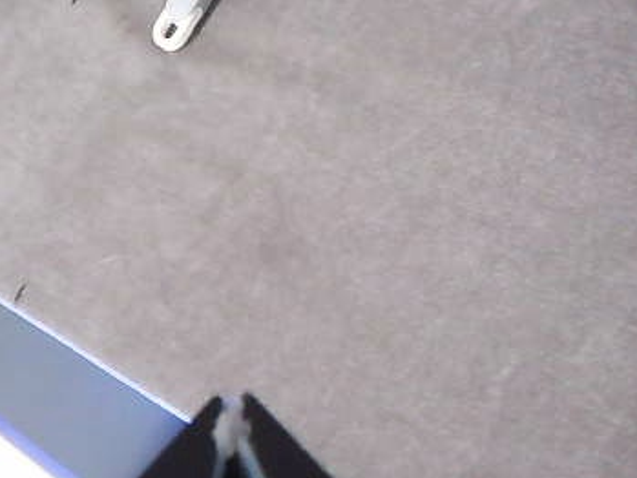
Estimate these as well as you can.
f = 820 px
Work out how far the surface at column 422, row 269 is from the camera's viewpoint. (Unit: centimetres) 33.2 cm
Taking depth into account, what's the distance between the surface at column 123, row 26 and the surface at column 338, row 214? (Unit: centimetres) 15.9 cm
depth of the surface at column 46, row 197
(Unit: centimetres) 39.6 cm
